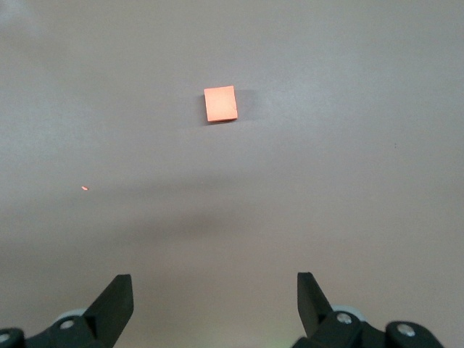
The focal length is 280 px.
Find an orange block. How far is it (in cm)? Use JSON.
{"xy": [221, 106], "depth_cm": 55.5}
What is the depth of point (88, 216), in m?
0.655
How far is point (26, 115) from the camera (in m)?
0.623
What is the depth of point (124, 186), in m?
0.642
